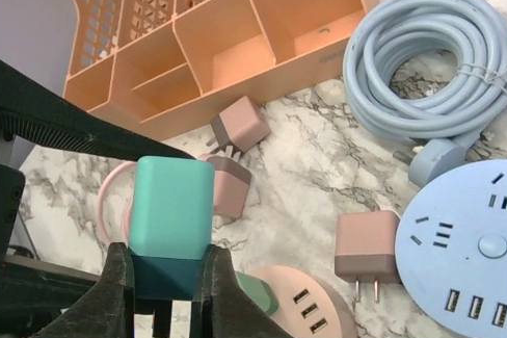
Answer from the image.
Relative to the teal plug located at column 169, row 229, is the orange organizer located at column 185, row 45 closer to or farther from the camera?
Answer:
farther
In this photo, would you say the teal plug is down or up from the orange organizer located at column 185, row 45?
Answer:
down
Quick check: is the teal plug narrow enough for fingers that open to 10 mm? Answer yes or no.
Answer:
no
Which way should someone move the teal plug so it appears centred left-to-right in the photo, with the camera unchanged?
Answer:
right
